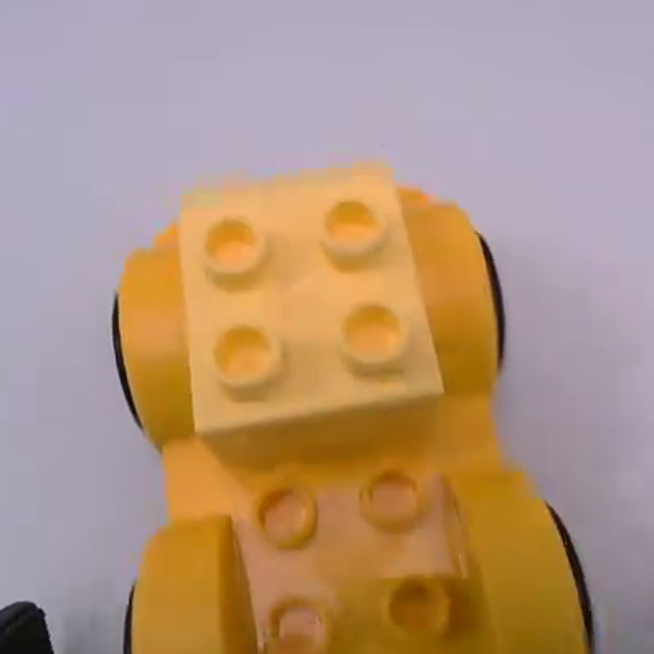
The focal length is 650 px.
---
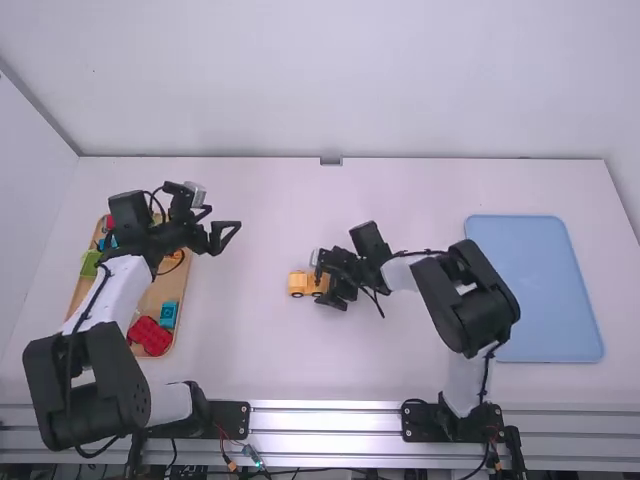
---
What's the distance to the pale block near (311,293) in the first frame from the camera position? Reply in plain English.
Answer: From where the picture was taken, the pale block near (311,293) in the first frame is about 8.9 centimetres away.
